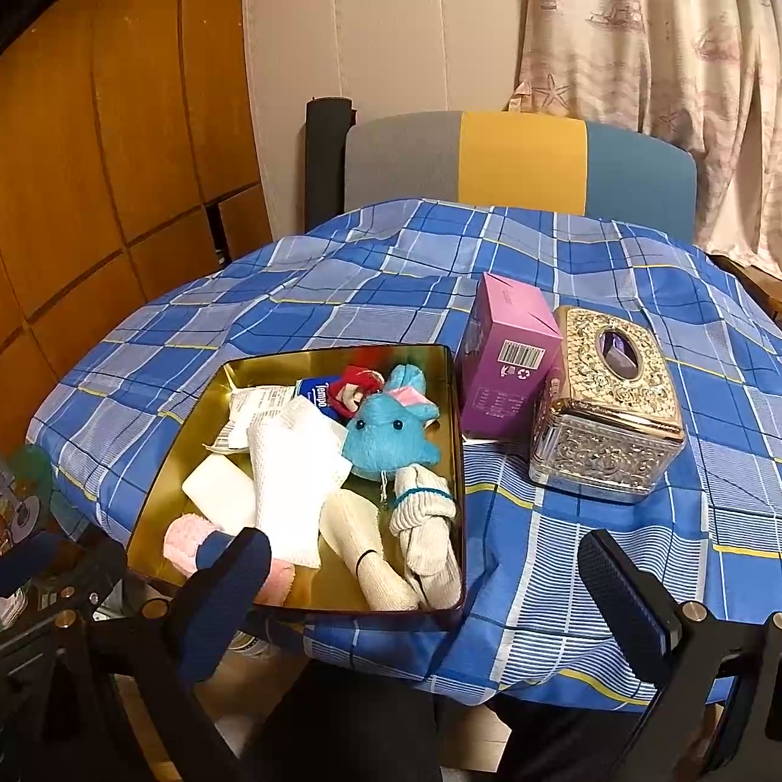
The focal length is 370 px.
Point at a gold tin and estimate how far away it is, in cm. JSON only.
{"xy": [183, 445], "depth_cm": 32.5}
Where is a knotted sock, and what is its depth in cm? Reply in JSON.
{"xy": [420, 517], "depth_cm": 25.2}
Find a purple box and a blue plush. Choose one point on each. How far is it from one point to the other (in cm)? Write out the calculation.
Purple box: at (504, 360), depth ≈ 28.8 cm
Blue plush: at (390, 434), depth ≈ 29.6 cm
Difference across the image ≈ 10.8 cm
Depth difference = 29.6 - 28.8 = 0.8 cm
Straight-line distance = sqrt(difference across the image^2 + depth difference^2) = sqrt(10.8^2 + 0.8^2) = 10.8 cm
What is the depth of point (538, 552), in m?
0.266
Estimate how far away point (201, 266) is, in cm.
106.7
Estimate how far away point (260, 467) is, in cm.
26.3
